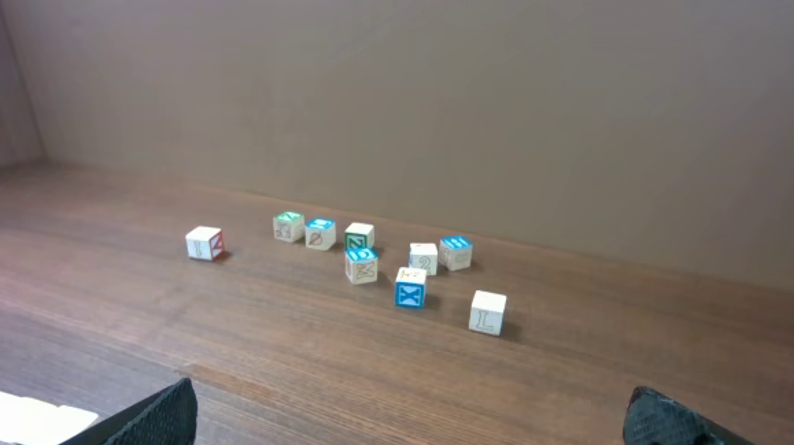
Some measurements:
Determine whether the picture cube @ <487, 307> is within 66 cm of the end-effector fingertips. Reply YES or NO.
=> YES
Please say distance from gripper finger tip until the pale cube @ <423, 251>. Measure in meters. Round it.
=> 0.43 m
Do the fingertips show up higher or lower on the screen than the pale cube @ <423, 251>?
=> lower
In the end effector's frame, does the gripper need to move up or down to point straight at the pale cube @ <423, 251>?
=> down
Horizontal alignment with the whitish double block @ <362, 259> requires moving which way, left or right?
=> left
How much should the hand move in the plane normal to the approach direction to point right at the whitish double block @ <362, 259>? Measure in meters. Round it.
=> 0.06 m to the left, then 0.15 m down
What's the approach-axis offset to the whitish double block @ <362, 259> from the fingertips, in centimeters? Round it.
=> 37 cm
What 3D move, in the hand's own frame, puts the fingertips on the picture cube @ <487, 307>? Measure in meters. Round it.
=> 0.07 m to the right, then 0.16 m down, then 0.29 m forward
